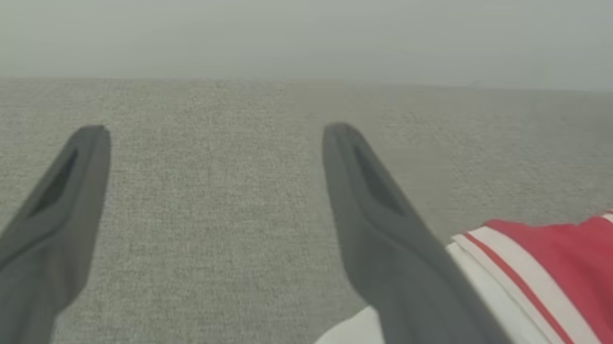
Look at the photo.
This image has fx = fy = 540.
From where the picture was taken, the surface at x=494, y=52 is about 0.64 metres away.
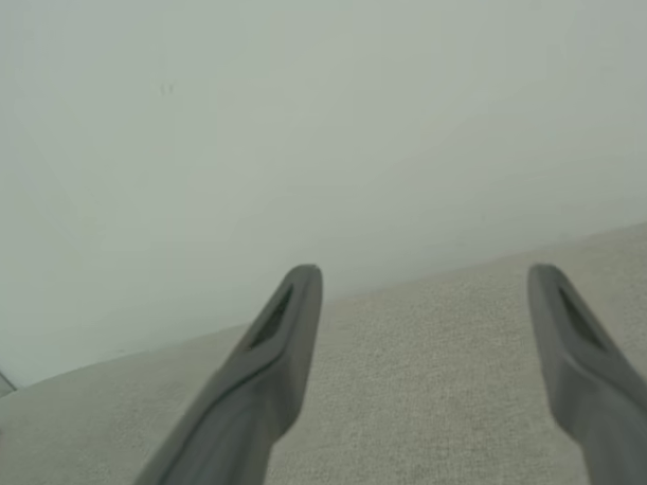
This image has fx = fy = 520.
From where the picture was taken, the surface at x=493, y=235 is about 0.64 metres away.
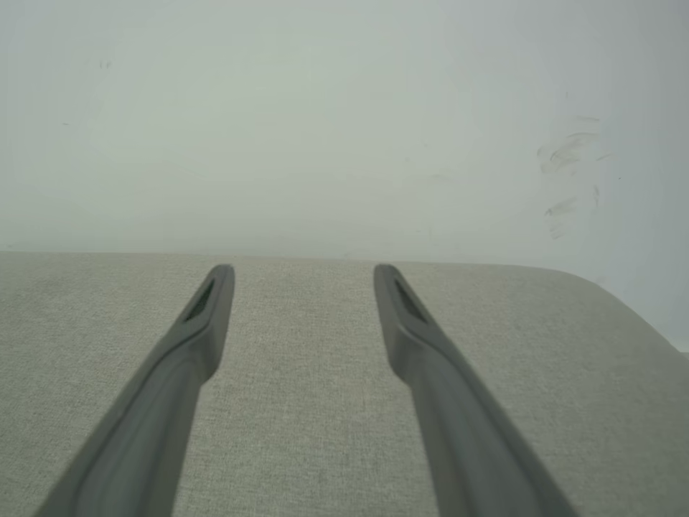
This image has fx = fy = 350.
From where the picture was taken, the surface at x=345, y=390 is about 0.28 metres away.
